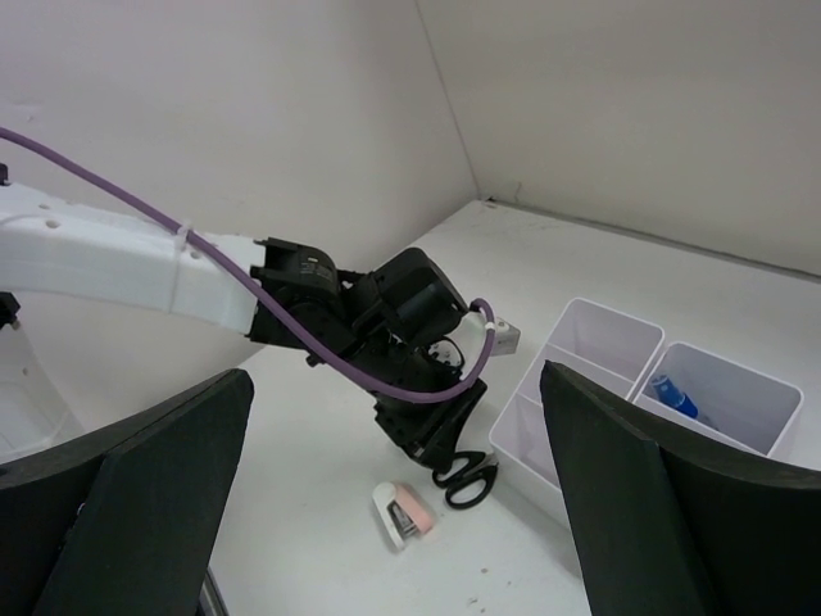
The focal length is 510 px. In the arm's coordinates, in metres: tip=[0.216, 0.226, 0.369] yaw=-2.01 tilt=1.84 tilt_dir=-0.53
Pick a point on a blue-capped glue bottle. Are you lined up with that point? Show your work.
Blue-capped glue bottle: pixel (674, 395)
Spot straight below the gripper: below the image
Error right in the image ≈ 0.144 m
Error up in the image ≈ 0.173 m
Image right, in the arm's axes = (cos(yaw), sin(yaw)) = (cos(-2.01), sin(-2.01)) = (-0.425, -0.905)
Image up, in the arm's axes = (-sin(yaw), cos(yaw)) = (0.905, -0.425)
Move = error right × image right + error up × image up = 0.144 × (-0.425, -0.905) + 0.173 × (0.905, -0.425) = (0.095, -0.204) m
Goal = tip + move = (0.216, 0.226) + (0.095, -0.204) = (0.311, 0.022) m
Length of the move = √(0.095² + (-0.204)²) = 0.225 m
Lined up (within 0.02 m)? 0.225 ≥ 0.02, so no
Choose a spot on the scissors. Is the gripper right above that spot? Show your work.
Scissors: pixel (468, 478)
Spot straight below the gripper: below the image
Error right in the image ≈ -0.042 m
Error up in the image ≈ 0.221 m
Image right, in the arm's axes = (cos(yaw), sin(yaw)) = (cos(-2.01), sin(-2.01)) = (-0.425, -0.905)
Image up, in the arm's axes = (-sin(yaw), cos(yaw)) = (0.905, -0.425)
Move = error right × image right + error up × image up = -0.042 × (-0.425, -0.905) + 0.221 × (0.905, -0.425) = (0.218, -0.056) m
Goal = tip + move = (0.216, 0.226) + (0.218, -0.056) = (0.434, 0.170) m
Length of the move = √(0.218² + (-0.056)²) = 0.225 m
Lined up (within 0.02 m)? 0.225 ≥ 0.02, so no
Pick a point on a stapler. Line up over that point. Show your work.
Stapler: pixel (404, 516)
Spot straight below the gripper: below the image
Error right in the image ≈ -0.107 m
Error up in the image ≈ 0.183 m
Image right, in the arm's axes = (cos(yaw), sin(yaw)) = (cos(-2.01), sin(-2.01)) = (-0.425, -0.905)
Image up, in the arm's axes = (-sin(yaw), cos(yaw)) = (0.905, -0.425)
Move = error right × image right + error up × image up = -0.107 × (-0.425, -0.905) + 0.183 × (0.905, -0.425) = (0.211, 0.019) m
Goal = tip + move = (0.216, 0.226) + (0.211, 0.019) = (0.427, 0.245) m
Length of the move = √(0.211² + 0.019²) = 0.212 m
Already lined up (within 0.02 m)? 0.212 ≥ 0.02, so no
